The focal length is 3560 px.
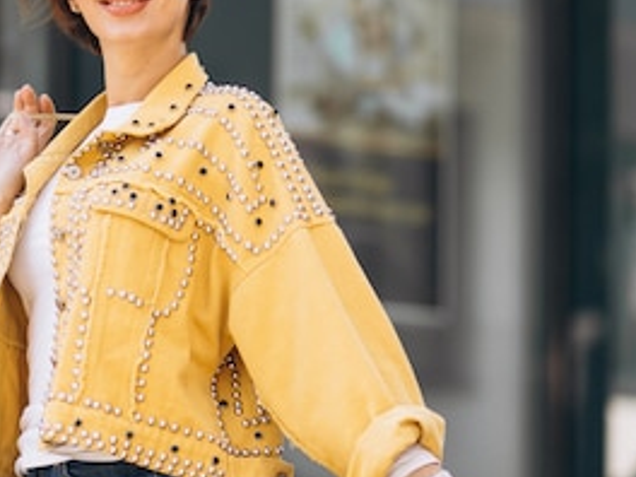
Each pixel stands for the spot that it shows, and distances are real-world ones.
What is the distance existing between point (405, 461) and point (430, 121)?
11.3 metres

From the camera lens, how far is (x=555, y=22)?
53.8ft

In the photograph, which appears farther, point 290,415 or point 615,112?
point 615,112

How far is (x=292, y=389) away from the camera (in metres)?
4.48

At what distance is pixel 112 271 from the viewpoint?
4.60 m

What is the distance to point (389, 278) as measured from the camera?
599 inches

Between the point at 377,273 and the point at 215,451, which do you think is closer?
the point at 215,451

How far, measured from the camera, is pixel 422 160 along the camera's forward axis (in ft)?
51.0

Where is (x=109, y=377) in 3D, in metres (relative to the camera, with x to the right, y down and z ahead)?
(-0.27, 0.18, 4.55)

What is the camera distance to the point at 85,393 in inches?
179

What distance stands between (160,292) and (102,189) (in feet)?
0.62

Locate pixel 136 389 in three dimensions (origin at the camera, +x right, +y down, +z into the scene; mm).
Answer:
(-233, 193, 4549)

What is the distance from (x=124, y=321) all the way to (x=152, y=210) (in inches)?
6.5

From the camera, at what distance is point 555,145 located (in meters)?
16.3

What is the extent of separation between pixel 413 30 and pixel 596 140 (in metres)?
1.25

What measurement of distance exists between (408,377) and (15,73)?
8.59m

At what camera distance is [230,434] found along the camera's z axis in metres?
4.65

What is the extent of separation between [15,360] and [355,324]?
0.67 metres

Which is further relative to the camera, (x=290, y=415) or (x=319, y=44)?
(x=319, y=44)

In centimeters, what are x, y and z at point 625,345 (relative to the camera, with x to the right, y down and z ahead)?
(142, 49, 1645)

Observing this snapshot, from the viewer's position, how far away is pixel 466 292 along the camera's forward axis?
51.7ft
